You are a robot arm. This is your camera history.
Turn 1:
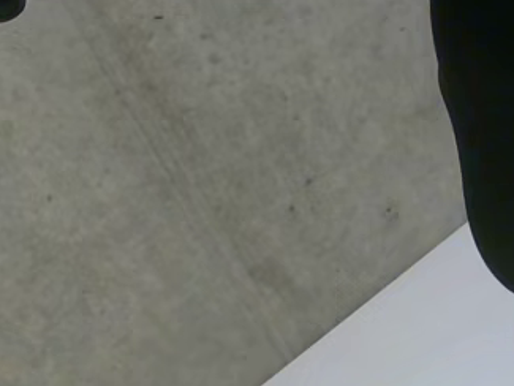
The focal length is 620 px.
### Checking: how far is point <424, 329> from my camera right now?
26.1 in.

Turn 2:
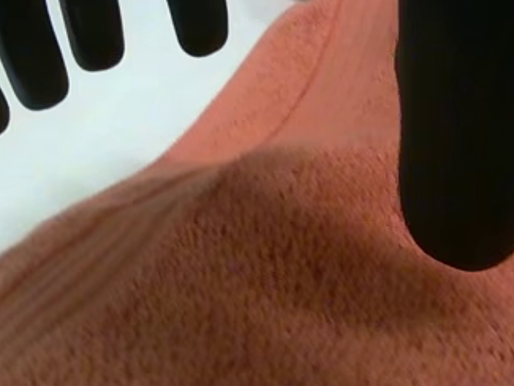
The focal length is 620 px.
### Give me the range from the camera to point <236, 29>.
I'd say 13.2 in.

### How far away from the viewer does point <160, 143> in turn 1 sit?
The camera is 27.4 in from point <160, 143> in turn 1.

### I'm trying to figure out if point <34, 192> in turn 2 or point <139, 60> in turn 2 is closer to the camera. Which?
The closer one is point <34, 192> in turn 2.

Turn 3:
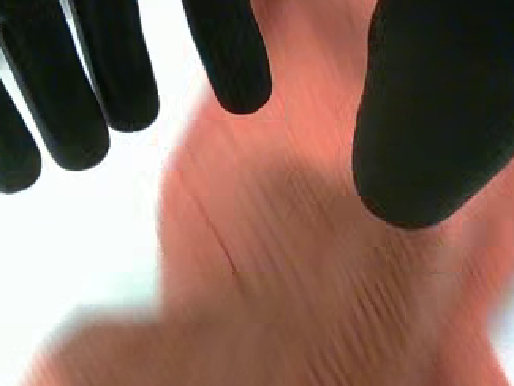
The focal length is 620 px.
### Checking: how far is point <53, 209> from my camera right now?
Depth: 15.2 in.

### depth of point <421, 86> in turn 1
Somewhere near 33.1 in.

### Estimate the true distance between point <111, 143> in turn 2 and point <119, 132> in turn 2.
About 0.3 in apart.

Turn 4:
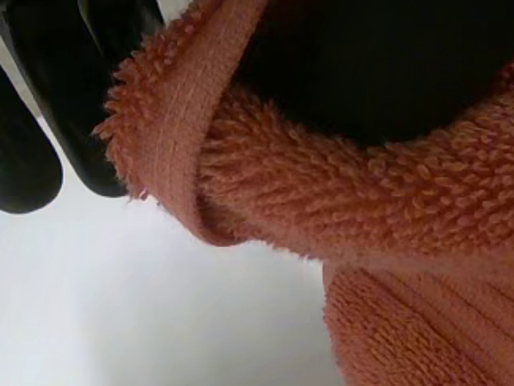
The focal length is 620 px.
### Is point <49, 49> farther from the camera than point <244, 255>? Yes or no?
No.

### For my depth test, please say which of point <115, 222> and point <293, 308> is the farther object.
Point <115, 222> lies farther out.

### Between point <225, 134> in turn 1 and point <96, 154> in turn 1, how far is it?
Approximately 6.0 in.

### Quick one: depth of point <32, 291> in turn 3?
Estimated at 13.0 in.

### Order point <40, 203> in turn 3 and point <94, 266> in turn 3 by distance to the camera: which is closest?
Point <94, 266> in turn 3, it seems.

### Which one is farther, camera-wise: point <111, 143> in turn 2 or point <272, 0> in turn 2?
Point <272, 0> in turn 2 is the farther one.

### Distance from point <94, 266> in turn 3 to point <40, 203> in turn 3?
I get 3.7 in.

